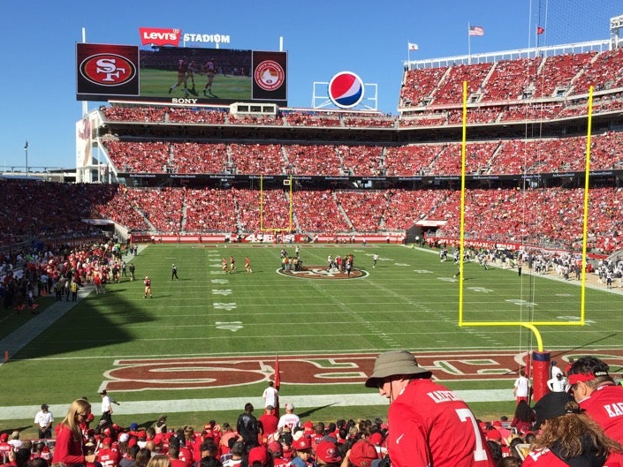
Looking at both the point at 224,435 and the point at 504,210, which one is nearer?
the point at 224,435

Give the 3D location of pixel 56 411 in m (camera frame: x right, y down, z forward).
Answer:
(-5.74, 4.01, 13.72)

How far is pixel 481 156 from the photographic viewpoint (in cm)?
6657

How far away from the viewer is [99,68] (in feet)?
217

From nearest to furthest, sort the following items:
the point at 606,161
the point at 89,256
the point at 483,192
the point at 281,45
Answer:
1. the point at 89,256
2. the point at 606,161
3. the point at 483,192
4. the point at 281,45

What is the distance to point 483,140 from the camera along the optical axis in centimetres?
7008

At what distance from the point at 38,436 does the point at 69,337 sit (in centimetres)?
911

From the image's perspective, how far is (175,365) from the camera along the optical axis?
17.7 meters

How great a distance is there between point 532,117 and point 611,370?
55.6 meters

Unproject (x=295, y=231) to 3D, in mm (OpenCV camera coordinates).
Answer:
(-1558, -176, 59679)

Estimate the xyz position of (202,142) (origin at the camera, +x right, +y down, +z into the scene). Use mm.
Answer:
(-13024, -10903, 73235)

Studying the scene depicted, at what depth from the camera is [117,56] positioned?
218 feet

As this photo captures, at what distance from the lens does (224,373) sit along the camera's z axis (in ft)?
55.5

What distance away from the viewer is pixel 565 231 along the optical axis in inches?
1844

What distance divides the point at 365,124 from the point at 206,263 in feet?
132

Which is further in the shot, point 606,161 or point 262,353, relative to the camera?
point 606,161

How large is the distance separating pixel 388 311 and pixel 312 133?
171 ft

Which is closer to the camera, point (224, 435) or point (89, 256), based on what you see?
point (224, 435)

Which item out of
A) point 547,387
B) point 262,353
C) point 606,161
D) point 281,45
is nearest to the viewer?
point 547,387

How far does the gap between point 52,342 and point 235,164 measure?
5006 cm

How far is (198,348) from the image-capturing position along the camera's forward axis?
1961cm

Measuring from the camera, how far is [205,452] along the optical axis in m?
6.81

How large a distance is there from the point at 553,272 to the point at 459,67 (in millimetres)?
45692
